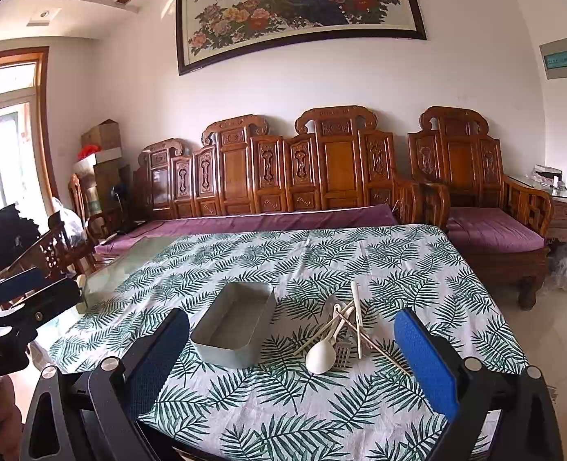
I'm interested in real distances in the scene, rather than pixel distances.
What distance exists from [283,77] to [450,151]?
119.5 cm

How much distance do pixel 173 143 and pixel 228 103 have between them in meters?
0.557

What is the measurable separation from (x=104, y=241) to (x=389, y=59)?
7.762 feet

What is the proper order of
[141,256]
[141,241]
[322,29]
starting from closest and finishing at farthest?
[141,256] < [141,241] < [322,29]

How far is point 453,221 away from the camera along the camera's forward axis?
3.451 ft

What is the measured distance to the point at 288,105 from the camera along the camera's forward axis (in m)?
1.543

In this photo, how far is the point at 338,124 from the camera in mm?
1467

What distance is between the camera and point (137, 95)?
69.23 inches

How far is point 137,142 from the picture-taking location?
1.913 metres

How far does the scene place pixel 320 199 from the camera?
62.04 inches

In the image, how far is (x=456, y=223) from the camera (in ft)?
3.394

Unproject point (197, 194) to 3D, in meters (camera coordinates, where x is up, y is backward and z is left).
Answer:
(0.273, -1.810, 0.644)

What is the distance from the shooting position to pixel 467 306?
43.3 centimetres

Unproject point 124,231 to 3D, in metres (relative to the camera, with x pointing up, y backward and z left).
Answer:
(0.006, -1.733, 1.278)

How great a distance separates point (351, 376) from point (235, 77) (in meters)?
1.851

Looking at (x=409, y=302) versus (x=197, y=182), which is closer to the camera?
(x=409, y=302)

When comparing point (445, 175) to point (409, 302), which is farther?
point (445, 175)

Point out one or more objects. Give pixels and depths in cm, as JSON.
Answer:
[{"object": "white spoon", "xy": [321, 356], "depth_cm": 37.9}, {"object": "fork", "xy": [344, 354], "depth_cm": 40.1}]
